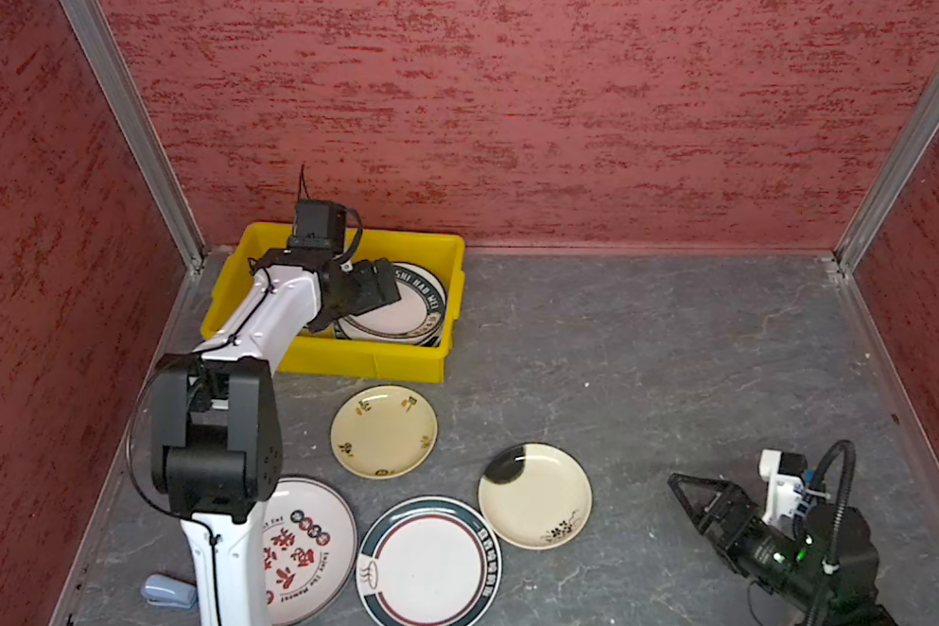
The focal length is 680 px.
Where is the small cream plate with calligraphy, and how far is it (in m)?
(382, 431), 0.994 m
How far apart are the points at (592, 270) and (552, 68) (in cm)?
37.8
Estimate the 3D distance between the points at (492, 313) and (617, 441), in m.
0.306
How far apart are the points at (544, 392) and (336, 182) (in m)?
0.501
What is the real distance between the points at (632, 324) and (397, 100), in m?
0.522
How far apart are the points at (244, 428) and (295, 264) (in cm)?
22.8
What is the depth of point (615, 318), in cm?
116.3
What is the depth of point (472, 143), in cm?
110.2
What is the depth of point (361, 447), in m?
0.987
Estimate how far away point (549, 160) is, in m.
1.124
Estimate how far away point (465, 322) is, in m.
1.146
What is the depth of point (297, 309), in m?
0.699
